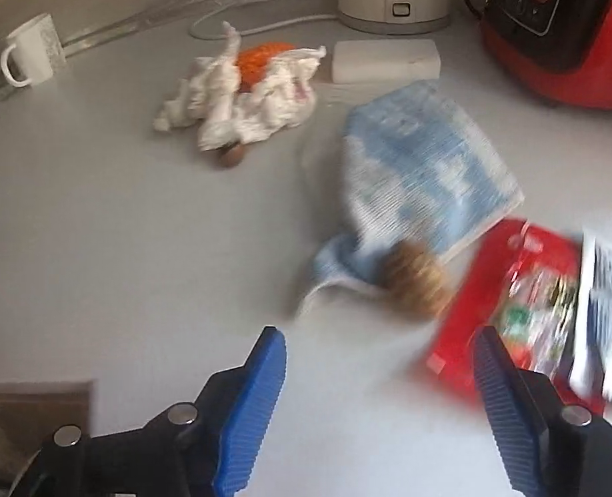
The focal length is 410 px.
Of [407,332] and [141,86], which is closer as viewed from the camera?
[407,332]

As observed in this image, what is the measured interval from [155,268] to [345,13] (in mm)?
383

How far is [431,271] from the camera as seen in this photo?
0.19 m

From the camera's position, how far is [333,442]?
171 millimetres

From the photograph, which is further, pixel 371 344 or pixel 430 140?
pixel 430 140

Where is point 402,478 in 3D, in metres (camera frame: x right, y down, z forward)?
(0.038, 0.100, 0.155)

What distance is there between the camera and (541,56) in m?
0.28

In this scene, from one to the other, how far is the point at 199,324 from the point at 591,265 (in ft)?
0.73

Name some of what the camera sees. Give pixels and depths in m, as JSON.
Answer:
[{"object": "counter", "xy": [179, 327], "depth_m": 0.221}]

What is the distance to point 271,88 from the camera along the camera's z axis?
28.8cm

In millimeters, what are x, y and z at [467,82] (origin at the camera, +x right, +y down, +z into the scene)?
(145, -154, 337)

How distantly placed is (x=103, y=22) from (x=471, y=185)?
2.160 ft

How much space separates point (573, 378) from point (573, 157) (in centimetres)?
18.6

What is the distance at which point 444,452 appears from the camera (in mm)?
158

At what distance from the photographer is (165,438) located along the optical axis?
7.4cm

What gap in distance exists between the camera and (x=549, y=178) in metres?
0.25

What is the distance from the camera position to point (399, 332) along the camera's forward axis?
7.85 inches

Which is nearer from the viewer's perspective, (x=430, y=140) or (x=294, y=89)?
(x=430, y=140)
